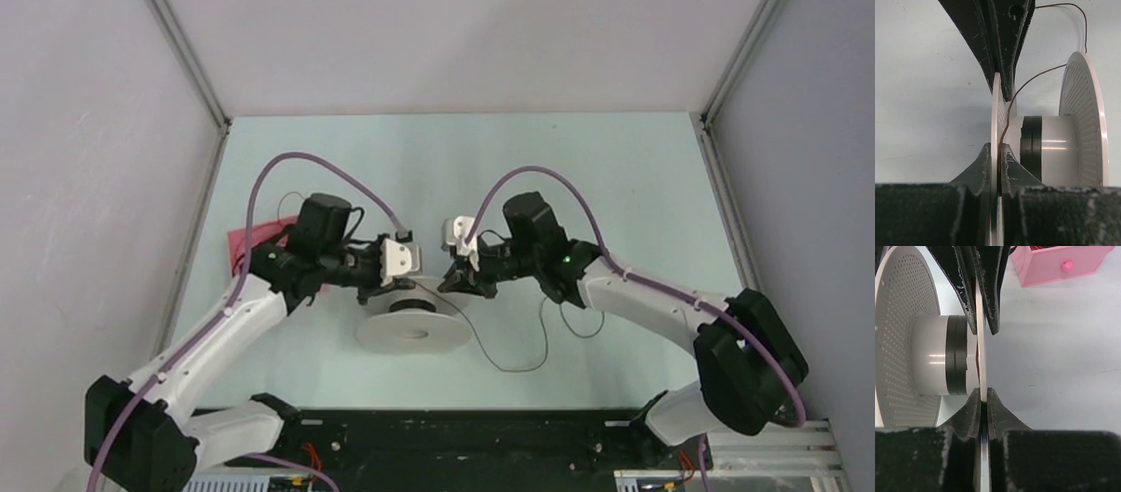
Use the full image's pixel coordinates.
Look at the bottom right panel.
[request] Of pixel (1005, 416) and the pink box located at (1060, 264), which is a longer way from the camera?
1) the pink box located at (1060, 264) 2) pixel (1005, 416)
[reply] 1
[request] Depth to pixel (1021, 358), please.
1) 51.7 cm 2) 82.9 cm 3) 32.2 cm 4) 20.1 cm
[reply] 3
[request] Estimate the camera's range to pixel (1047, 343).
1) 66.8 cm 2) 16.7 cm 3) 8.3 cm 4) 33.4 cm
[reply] 4
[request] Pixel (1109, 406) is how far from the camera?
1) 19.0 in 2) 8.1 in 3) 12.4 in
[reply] 3
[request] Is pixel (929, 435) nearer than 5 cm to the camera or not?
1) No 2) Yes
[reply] 2
